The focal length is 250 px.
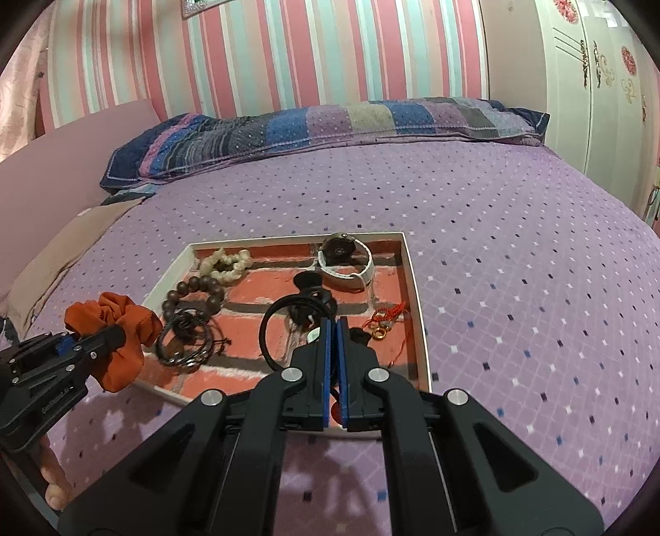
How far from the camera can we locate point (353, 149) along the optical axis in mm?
833

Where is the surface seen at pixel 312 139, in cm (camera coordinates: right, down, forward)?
(-6.1, -45.5, 87.1)

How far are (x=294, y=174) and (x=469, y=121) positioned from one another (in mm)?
794

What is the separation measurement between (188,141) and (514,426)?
4.565 feet

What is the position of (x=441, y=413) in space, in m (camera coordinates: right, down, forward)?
(0.035, 0.047, 0.063)

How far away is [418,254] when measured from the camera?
0.34m

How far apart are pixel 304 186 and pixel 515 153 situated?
0.82 m

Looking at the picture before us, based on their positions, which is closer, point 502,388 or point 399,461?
point 399,461

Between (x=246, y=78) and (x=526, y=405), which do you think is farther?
(x=246, y=78)

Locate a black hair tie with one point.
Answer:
(272,330)

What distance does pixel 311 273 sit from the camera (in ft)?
0.86

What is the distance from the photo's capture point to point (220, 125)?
116.7 centimetres

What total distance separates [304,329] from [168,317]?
0.18 m

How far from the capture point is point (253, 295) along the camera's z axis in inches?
12.25

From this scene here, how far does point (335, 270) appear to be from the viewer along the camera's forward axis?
1.079ft

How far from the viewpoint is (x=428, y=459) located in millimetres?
43

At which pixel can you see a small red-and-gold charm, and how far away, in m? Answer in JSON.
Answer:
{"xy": [386, 324], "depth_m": 0.247}

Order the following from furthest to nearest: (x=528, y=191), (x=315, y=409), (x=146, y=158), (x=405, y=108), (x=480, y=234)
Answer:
(x=146, y=158) > (x=405, y=108) > (x=528, y=191) > (x=480, y=234) > (x=315, y=409)

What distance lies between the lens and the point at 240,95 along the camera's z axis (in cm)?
129.3
